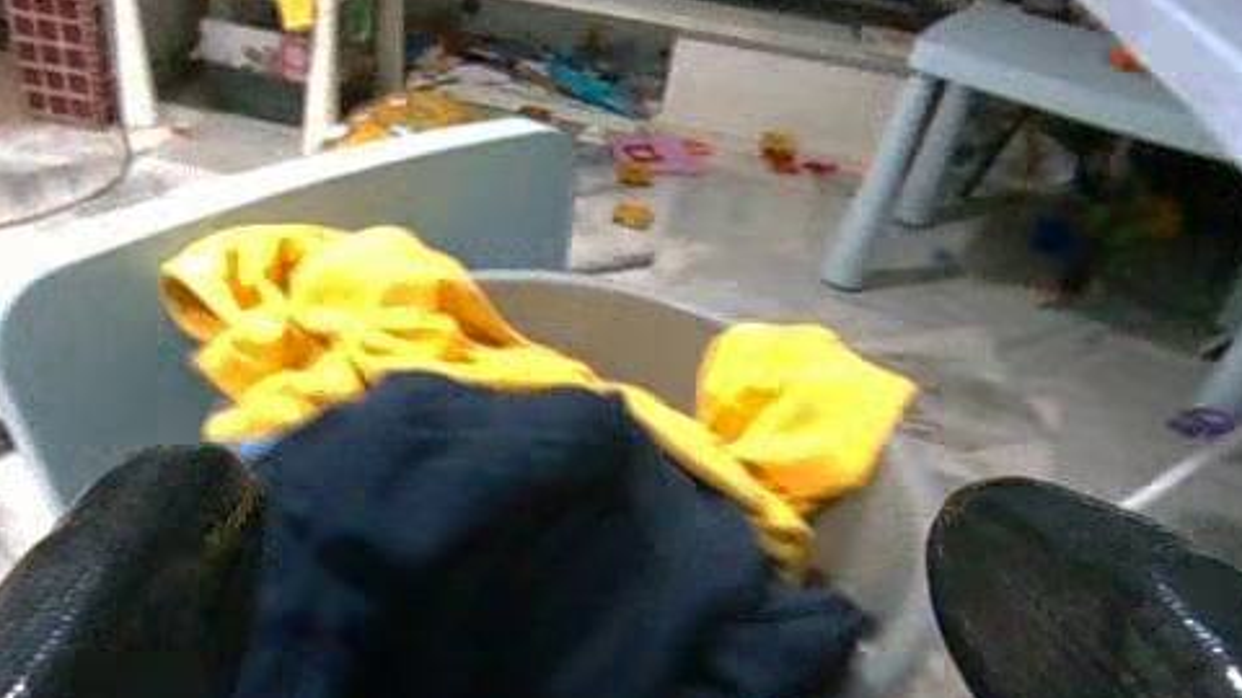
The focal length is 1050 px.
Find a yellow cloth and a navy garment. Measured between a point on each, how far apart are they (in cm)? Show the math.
Yellow cloth: at (304, 314), depth: about 43.5 cm
Navy garment: at (498, 585), depth: about 30.0 cm
Gap across the image: about 12.9 cm
Depth gap = 43.5 - 30.0 = 13.5 cm
Total distance = sqrt(gap across the image^2 + depth gap^2) = sqrt(12.9^2 + 13.5^2) = 18.7 cm
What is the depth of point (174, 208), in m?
0.486
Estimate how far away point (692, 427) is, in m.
0.459
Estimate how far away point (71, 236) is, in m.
0.457
